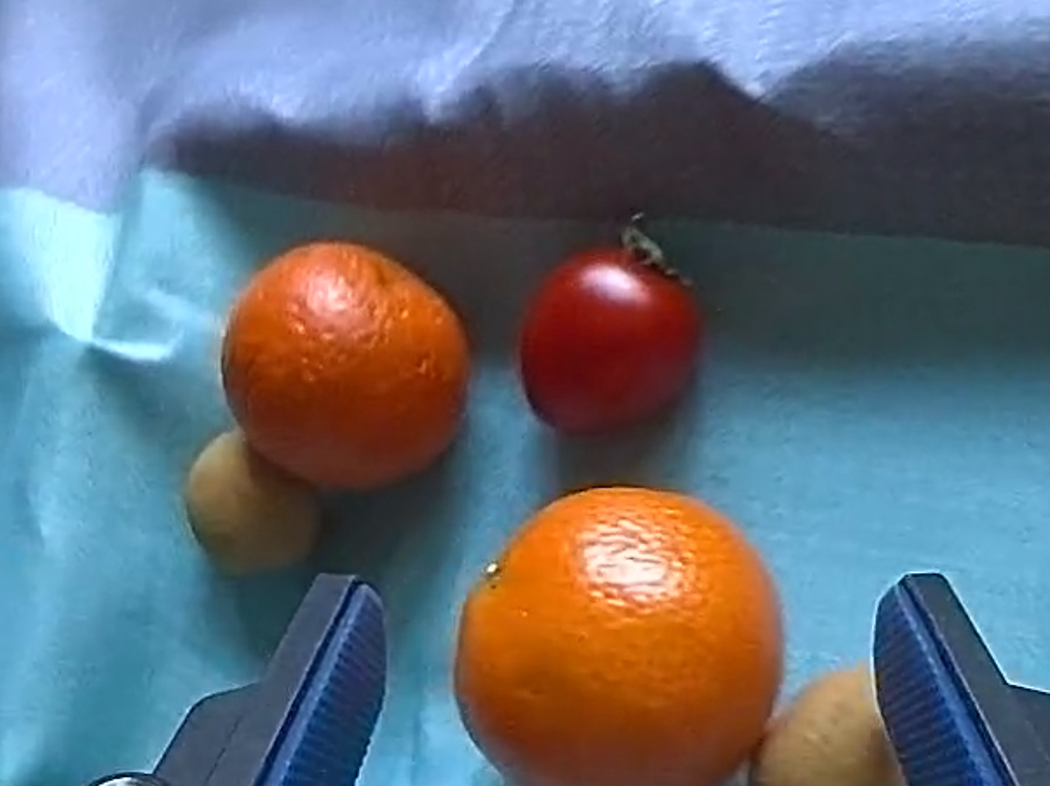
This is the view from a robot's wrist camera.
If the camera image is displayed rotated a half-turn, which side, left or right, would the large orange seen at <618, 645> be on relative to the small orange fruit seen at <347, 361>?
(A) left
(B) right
A
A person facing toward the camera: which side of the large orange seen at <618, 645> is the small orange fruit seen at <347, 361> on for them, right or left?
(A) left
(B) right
B
